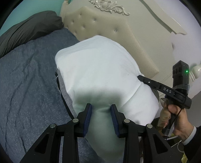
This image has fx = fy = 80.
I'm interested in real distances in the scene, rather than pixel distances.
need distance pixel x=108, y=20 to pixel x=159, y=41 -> 33.5 cm.
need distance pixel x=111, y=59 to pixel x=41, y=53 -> 56.7 cm.
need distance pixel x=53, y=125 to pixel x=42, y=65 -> 49.3 cm.
